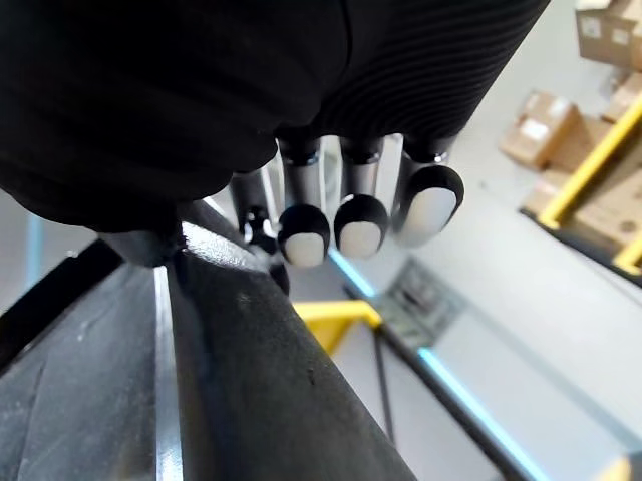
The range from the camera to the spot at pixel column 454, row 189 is 4.2 inches.
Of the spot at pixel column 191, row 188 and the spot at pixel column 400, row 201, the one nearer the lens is the spot at pixel column 191, row 188.
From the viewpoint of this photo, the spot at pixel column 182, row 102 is 2.0 inches away.
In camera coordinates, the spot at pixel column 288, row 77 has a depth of 2.2 inches.
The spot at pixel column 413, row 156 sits 4.2 inches from the camera.
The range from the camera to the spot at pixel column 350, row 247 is 4.9 inches.
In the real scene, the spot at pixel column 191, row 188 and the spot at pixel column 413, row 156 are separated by 3.0 inches, point to point.
